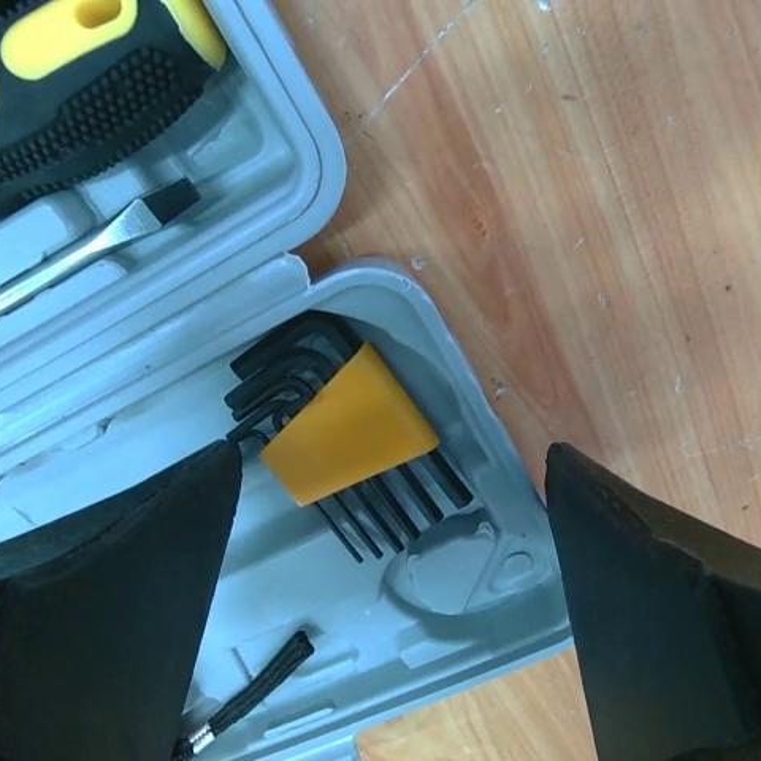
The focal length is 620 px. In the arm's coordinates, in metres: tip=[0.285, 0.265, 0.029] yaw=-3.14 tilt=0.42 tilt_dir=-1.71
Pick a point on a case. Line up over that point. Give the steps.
Case: pixel (95, 384)
Spot straight below the gripper: (390, 457)
Gap right in the image ~ -0.061 m
Gap up in the image ~ 0.026 m
Image right, in the arm's axes = (cos(yaw), sin(yaw)) = (cos(-3.14), sin(-3.14)) = (-1.000, -0.002)
Image up, in the arm's axes = (-sin(yaw), cos(yaw)) = (0.002, -1.000)
Move = gap right * image right + gap up * image up = -0.061 * (-1.000, -0.002) + 0.026 * (0.002, -1.000) = (0.061, -0.026) m
Goal = tip + move = (0.285, 0.265) + (0.061, -0.026) = (0.346, 0.239) m
Distance to move = sqrt(0.061**2 + (-0.026)**2) = 0.066 m
Already lined up (within 0.02 m)? 0.066 >= 0.02, so no
